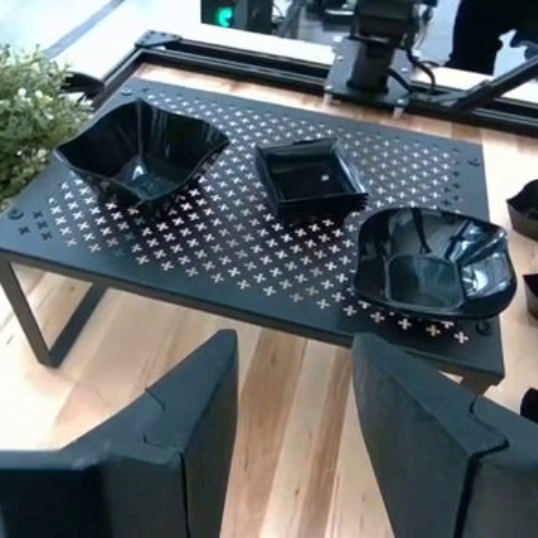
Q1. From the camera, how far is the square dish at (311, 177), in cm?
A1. 34.0

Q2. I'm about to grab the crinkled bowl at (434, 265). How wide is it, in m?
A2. 0.086

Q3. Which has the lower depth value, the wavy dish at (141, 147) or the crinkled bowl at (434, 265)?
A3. crinkled bowl

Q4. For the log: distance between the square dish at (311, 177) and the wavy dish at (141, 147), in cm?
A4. 12.8

